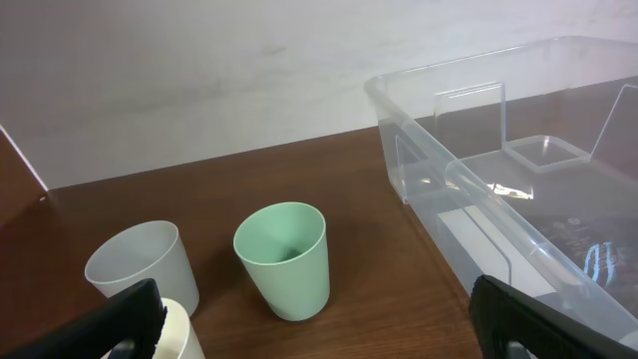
**Question:** Quick one: is the mint cup at (280, 244) under 5 in wide?
**Answer:** yes

**Question:** Can you estimate how far the container at (508, 123) is from the mint cup at (280, 244)? No need to be exact.
**Answer:** 14 in

**Question:** How big is the mint cup at (280, 244) along its longest side? No need to be exact.
**Answer:** 4 in

